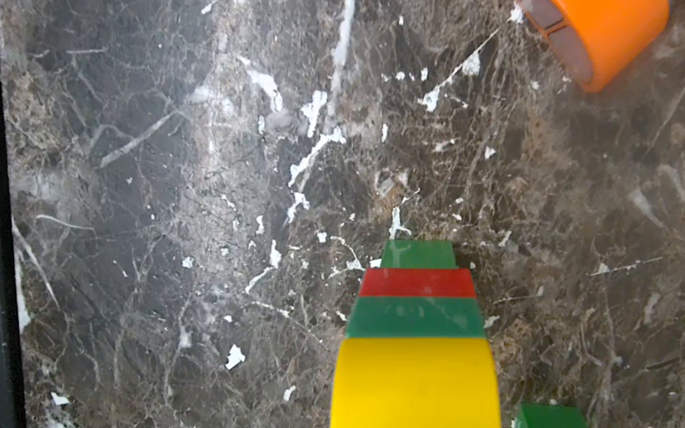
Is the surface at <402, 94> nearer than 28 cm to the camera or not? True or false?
true
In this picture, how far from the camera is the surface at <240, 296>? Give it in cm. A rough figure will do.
23 cm
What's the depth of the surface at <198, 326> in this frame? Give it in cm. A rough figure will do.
24 cm
